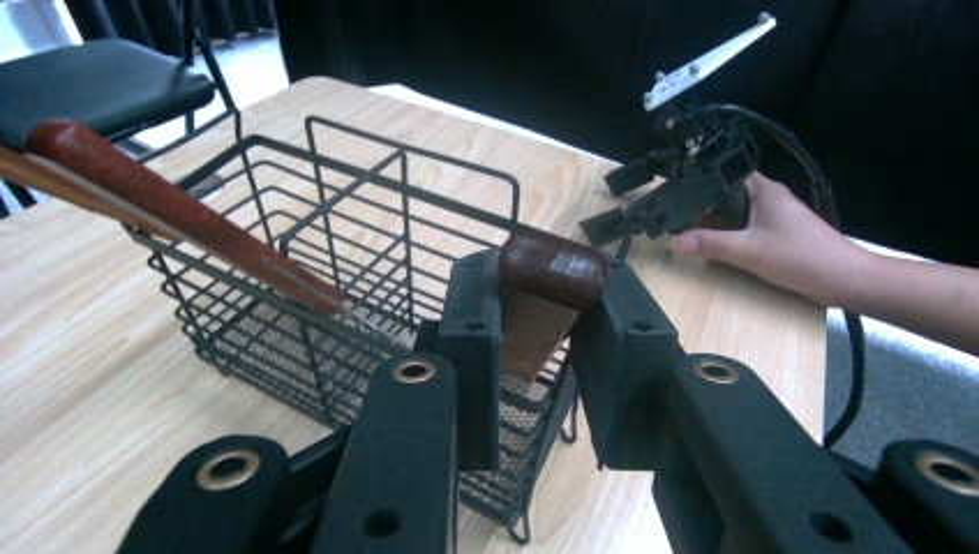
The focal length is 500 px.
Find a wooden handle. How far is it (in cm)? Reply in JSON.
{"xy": [63, 141], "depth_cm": 10.4}
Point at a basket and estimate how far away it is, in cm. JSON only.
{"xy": [294, 356], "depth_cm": 31.4}
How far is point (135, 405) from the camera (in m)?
0.287
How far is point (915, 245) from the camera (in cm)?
115.5
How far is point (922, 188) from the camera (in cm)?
107.1
